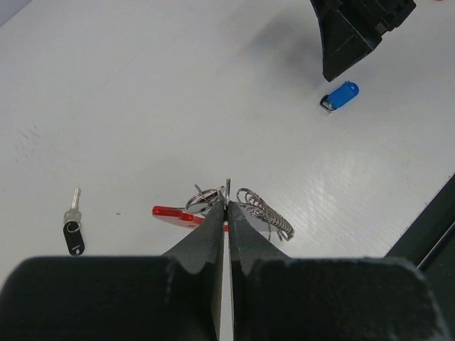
Let me know the length of the blue key at (334,101). Use metres. Return JSON. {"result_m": 0.050}
How about the blue key at (334,101), does it exceed 0.04 metres across? Return JSON. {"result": false}
